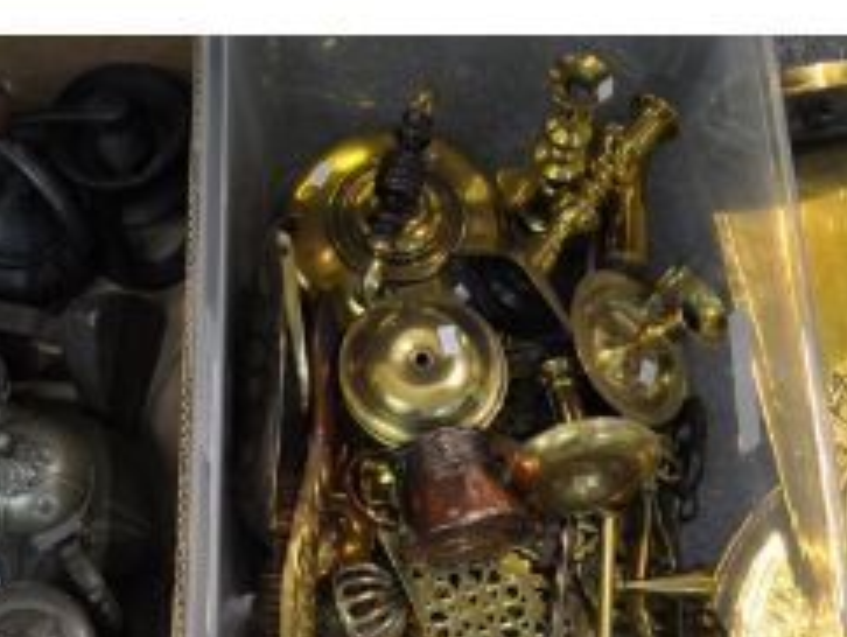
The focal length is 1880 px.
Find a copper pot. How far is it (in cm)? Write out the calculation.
Location: (460, 498)
Edge pixels: (432, 432), (484, 558)
Apparent size = √((484 − 432)² + (558 − 432)²) = 136 px
Real size ≈ 10.4 cm
Depth = focal length × real size / apparent size = 1880 × 10.4 / 136 = 143.8 cm
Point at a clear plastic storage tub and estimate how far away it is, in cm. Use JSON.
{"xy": [736, 383], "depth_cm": 157.4}
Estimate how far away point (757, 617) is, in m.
1.541
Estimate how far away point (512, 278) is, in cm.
155.5
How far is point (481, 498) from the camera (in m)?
1.422
